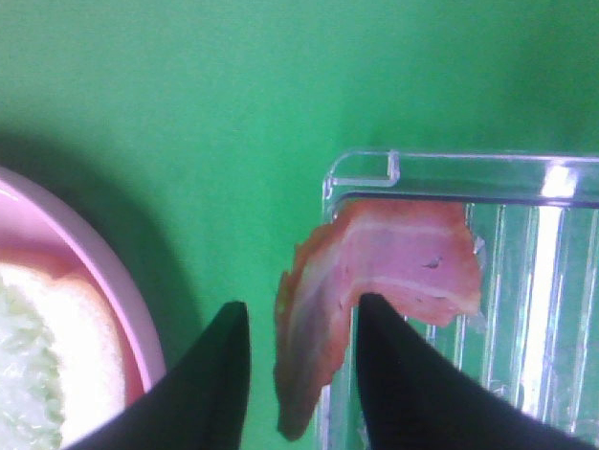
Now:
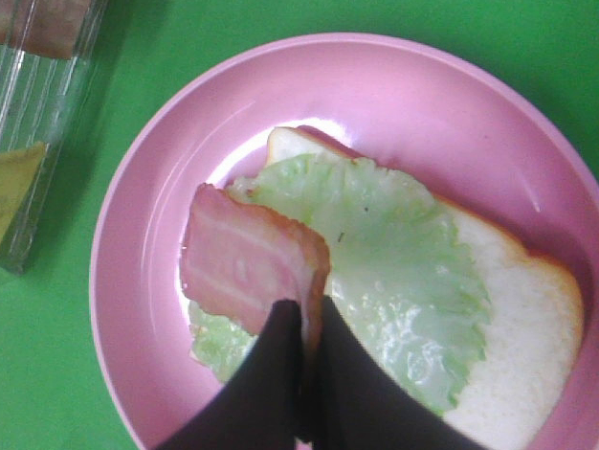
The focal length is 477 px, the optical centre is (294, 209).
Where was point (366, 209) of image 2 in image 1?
out of view
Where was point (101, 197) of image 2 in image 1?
out of view
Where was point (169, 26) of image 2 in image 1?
out of view
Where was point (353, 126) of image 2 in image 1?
out of view
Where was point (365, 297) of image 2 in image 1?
out of view
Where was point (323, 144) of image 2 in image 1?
out of view
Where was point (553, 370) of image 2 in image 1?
[110, 362]
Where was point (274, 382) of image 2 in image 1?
on the gripper
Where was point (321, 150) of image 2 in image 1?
out of view
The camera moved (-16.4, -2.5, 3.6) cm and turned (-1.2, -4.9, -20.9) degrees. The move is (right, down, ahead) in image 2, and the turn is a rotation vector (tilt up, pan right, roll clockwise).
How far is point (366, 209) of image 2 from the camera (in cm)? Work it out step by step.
Same point in image 1: out of view, so can't triangulate
Depth by eye ≈ 18.1 cm
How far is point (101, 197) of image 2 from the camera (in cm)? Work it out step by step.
Same point in image 1: out of view, so can't triangulate
Depth by eye ≈ 24.8 cm
